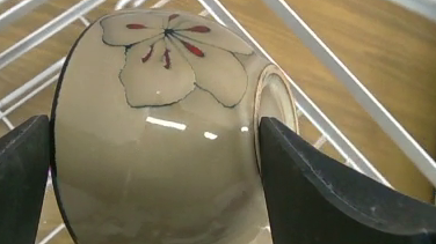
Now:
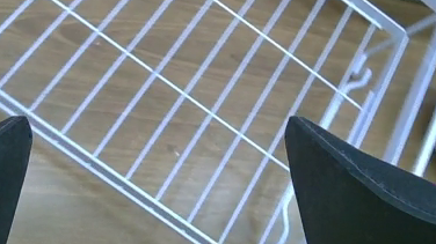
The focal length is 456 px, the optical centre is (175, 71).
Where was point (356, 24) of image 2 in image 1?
out of view
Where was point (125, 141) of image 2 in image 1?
out of view
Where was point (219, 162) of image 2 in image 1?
out of view
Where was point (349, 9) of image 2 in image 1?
out of view
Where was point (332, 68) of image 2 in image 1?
out of view
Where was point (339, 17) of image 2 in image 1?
out of view
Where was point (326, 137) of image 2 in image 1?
on the gripper
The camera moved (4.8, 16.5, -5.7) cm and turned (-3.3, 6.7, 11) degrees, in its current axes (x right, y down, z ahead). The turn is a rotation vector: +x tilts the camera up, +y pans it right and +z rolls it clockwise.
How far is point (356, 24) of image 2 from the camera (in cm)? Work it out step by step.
Match in image 1: out of view, so can't triangulate
Depth ≈ 46.7 cm
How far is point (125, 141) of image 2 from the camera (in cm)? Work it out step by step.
Match in image 1: out of view, so can't triangulate
Depth ≈ 36.1 cm
